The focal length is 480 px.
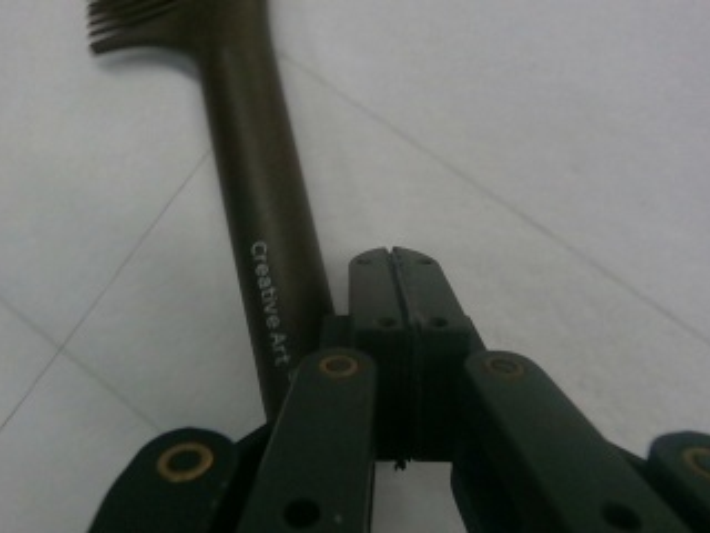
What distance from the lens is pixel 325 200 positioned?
118 mm

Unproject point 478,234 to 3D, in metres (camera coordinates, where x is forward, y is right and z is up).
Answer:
(0.116, 0.029, 0.008)

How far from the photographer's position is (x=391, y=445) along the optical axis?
7.8 cm

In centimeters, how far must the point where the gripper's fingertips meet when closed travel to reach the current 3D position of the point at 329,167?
3.4

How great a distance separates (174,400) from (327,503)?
0.081m

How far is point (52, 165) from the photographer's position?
12.3 centimetres

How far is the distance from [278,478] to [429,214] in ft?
0.259

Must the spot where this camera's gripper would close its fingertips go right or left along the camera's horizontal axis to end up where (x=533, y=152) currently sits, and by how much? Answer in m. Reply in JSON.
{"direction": "right", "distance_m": 0.036}

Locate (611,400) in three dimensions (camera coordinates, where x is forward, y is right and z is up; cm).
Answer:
(11.1, 5.9, -3.1)

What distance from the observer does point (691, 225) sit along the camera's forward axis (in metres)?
0.113

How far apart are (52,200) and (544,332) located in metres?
0.127

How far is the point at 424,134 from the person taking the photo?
0.387ft

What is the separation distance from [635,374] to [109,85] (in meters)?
0.147

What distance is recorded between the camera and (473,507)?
0.231 feet

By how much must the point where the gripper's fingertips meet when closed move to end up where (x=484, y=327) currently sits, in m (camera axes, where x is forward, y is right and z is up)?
(0.001, 0.024, -0.008)

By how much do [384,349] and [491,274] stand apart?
0.050 m

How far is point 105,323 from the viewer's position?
119 mm

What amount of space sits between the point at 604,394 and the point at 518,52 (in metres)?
0.084

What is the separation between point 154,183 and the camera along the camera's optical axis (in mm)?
121

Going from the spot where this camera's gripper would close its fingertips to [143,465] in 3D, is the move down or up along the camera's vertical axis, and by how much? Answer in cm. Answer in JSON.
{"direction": "down", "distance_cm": 1.6}

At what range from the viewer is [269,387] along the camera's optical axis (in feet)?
0.289

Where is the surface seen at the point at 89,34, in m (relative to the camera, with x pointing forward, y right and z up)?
(0.123, -0.069, 0.060)
